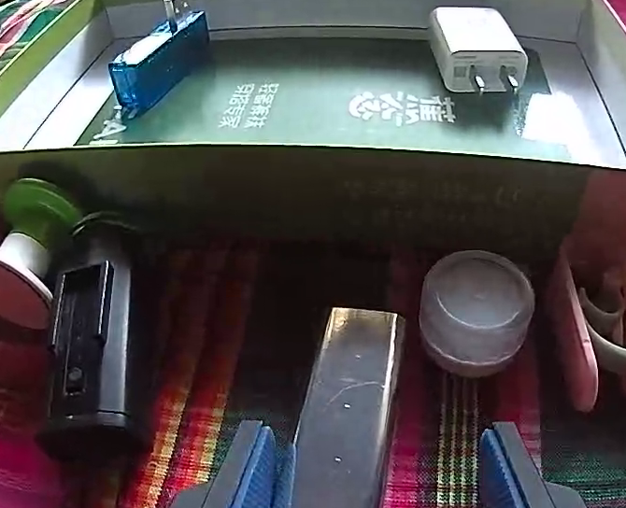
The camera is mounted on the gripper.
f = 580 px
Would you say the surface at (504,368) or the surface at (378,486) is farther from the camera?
the surface at (504,368)

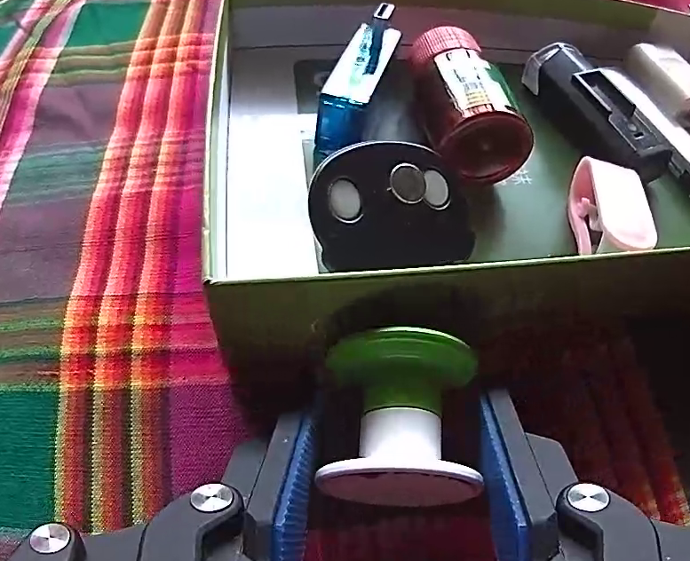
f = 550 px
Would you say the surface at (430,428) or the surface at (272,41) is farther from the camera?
the surface at (272,41)

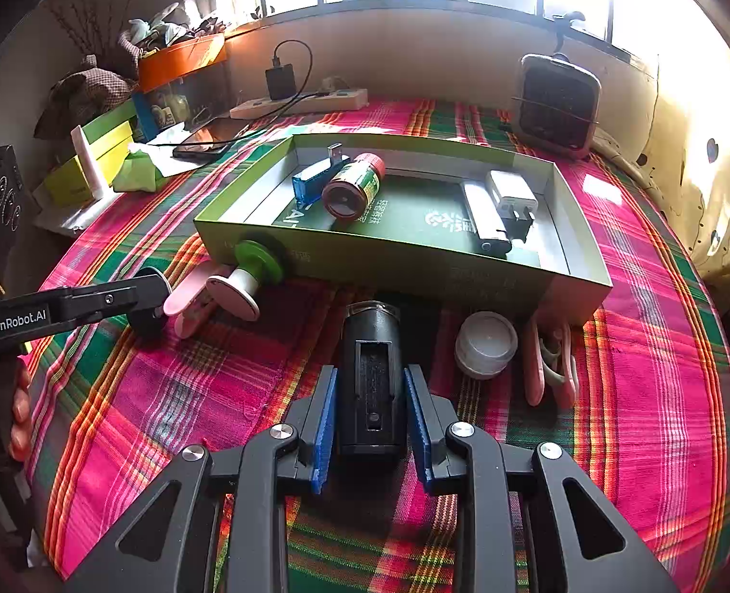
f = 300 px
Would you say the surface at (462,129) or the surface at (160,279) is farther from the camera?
the surface at (462,129)

